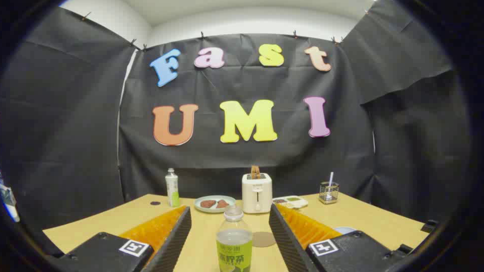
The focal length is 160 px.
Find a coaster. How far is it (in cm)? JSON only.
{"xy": [264, 239], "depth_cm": 38.0}
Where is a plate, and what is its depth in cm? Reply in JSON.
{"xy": [214, 203], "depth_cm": 70.9}
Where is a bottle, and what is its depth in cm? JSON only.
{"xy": [234, 245], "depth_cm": 19.4}
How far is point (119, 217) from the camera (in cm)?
42.5
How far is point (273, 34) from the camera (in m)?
0.971
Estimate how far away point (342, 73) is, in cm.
88.2
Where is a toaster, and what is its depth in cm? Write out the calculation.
Position in the image: (257, 192)
Edge pixels: (242, 193), (272, 192)
Span in the image = sqrt((272 - 242)^2 + (193 - 192)^2) = 30 px
Physical span: about 11.8 cm
Depth = focal length * physical span / span in the image = 160 * 11.8 / 30 = 62.9 cm
